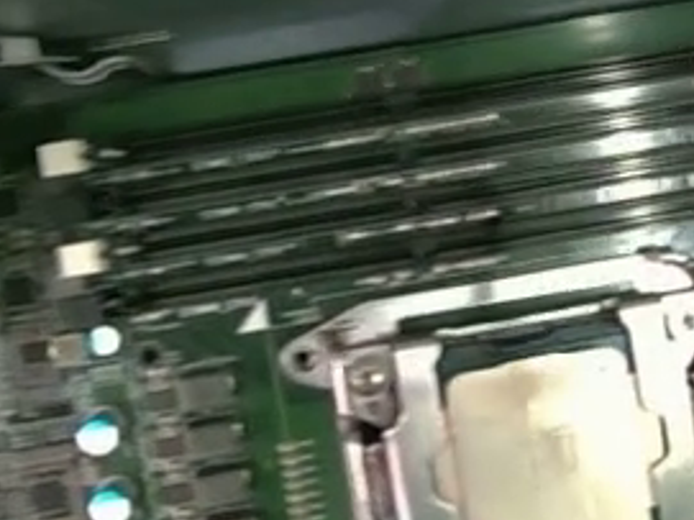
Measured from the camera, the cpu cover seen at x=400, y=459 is 21.6 centimeters away.
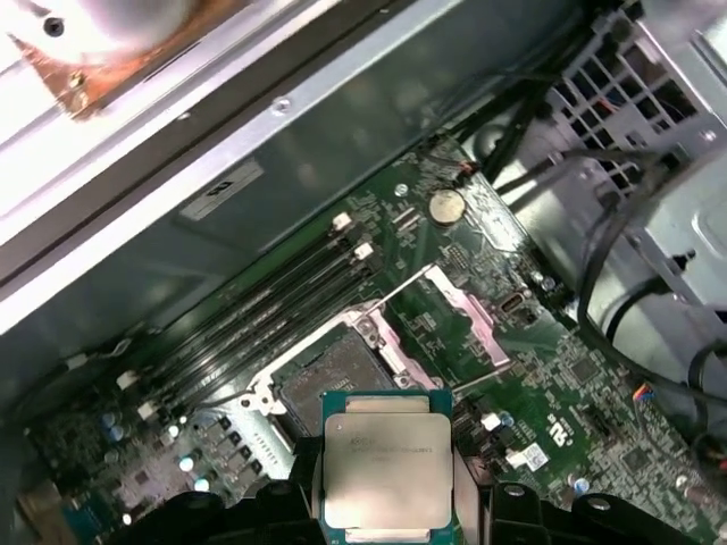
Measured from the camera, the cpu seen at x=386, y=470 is 14.9 centimeters away.
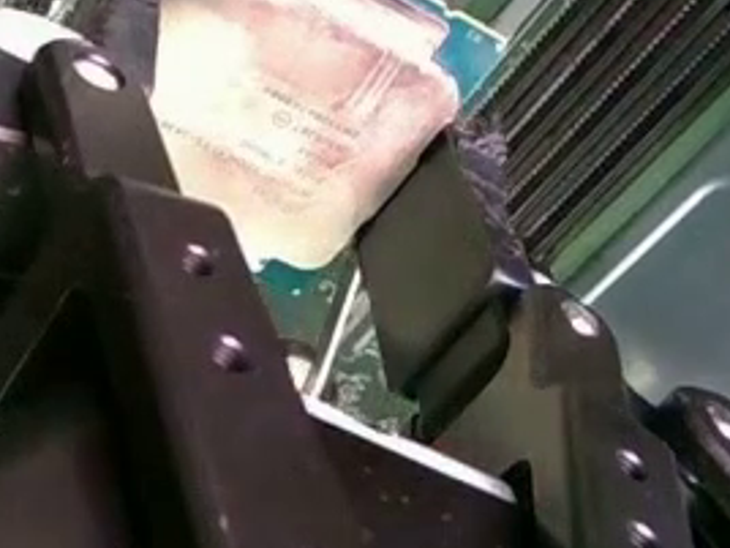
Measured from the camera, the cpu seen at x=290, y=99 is 14.2 centimeters away.
